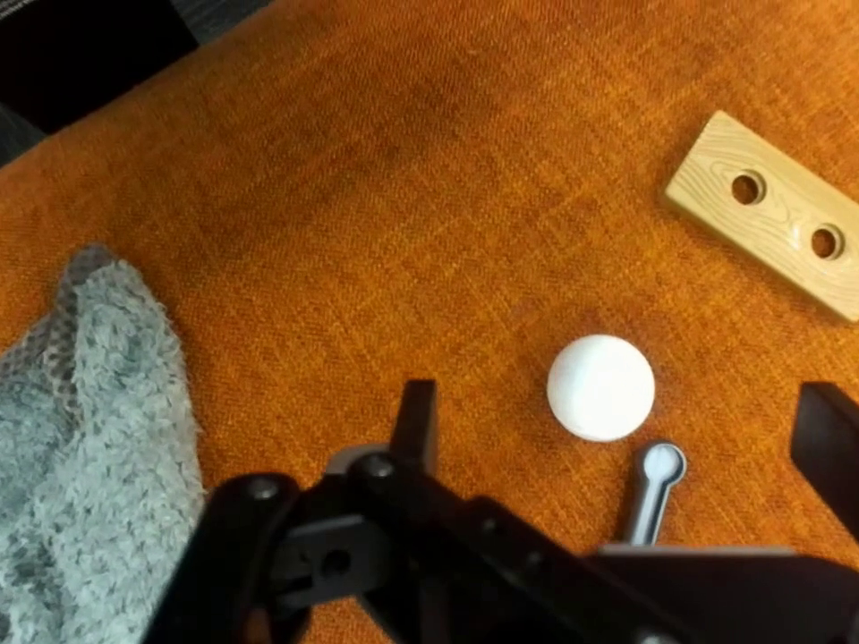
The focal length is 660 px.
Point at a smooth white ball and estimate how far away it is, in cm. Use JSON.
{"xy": [602, 387], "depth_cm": 22.9}
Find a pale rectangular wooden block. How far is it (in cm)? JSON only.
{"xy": [802, 207], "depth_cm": 25.2}
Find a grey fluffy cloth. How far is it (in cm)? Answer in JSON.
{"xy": [65, 493], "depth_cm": 20.9}
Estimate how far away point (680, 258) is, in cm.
26.0
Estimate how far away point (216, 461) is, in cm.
24.0
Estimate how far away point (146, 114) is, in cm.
25.2
